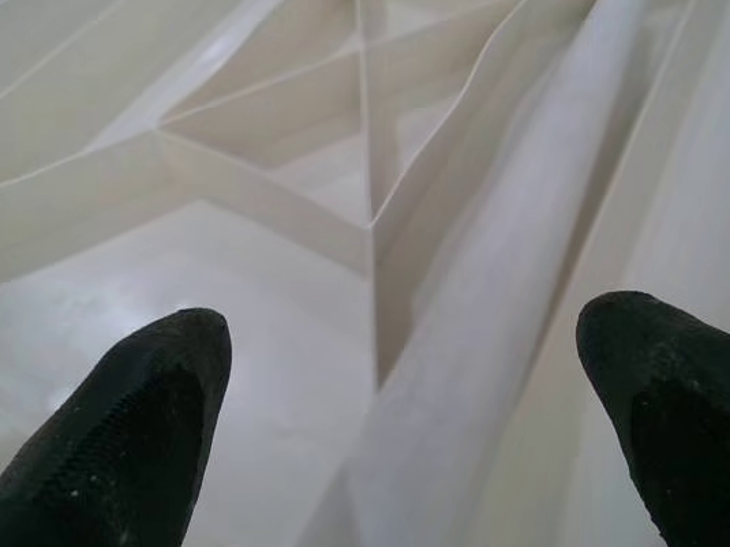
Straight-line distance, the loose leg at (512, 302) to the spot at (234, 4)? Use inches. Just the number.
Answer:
7.3
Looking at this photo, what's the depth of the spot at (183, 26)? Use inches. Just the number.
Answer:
9.1
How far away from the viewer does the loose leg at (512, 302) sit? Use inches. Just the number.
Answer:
5.5
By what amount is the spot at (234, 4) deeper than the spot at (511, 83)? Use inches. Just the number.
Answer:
1.2
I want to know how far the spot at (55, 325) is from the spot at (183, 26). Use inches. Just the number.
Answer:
5.4
